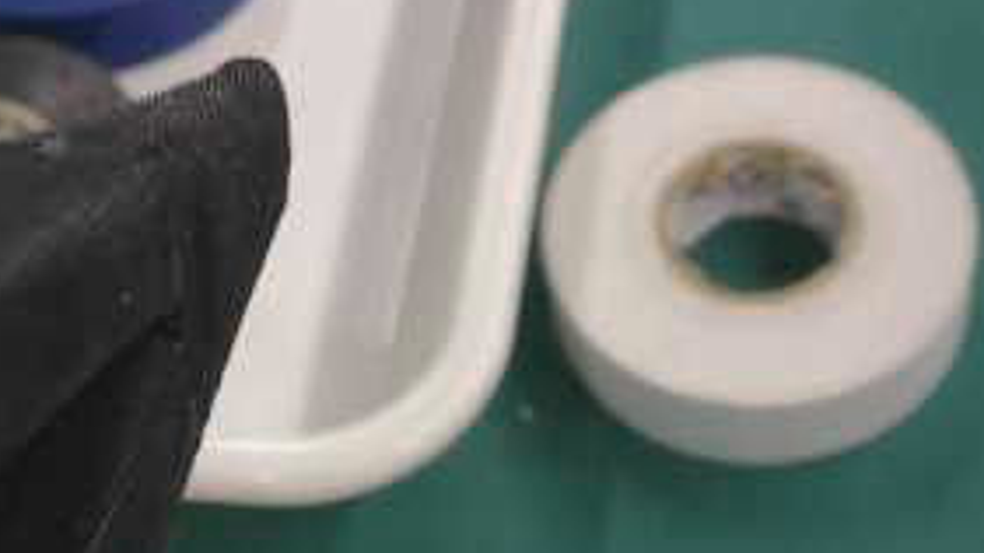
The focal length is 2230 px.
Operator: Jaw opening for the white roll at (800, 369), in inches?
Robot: That'd be about 2.9 inches.
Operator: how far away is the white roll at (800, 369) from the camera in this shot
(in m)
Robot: I'd say 0.369 metres.
